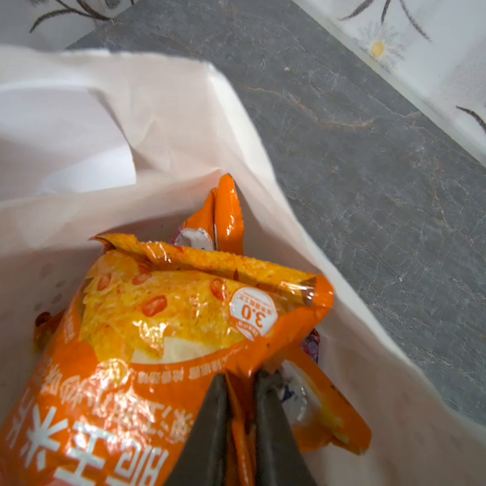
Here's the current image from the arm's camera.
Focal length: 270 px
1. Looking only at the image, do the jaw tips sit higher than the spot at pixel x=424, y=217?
no
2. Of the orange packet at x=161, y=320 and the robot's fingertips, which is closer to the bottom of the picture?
the robot's fingertips
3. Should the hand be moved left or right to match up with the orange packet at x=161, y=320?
left
